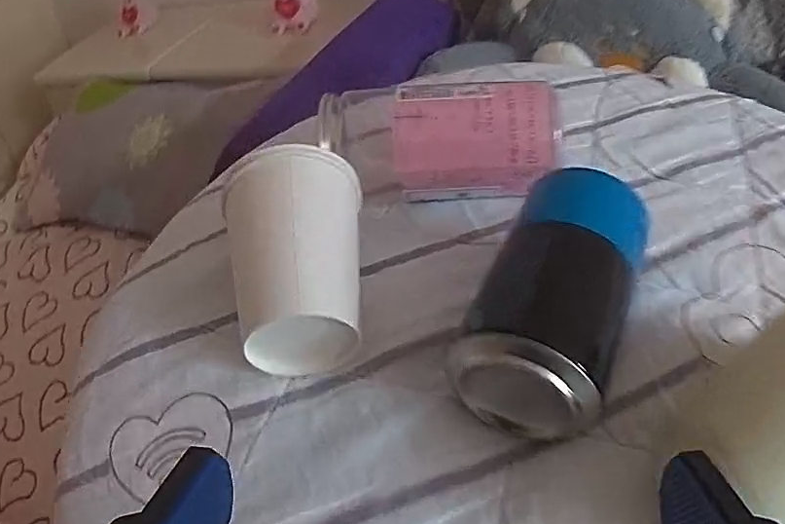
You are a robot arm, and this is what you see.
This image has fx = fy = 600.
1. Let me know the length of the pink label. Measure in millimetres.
around 87 mm
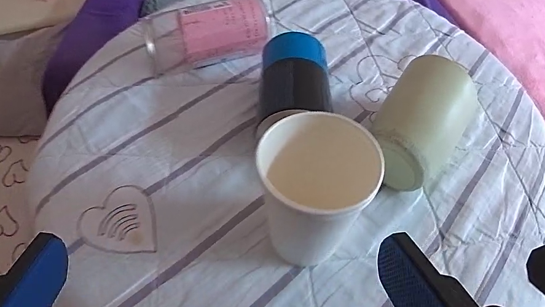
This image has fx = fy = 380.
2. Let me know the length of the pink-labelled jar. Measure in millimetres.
around 133 mm
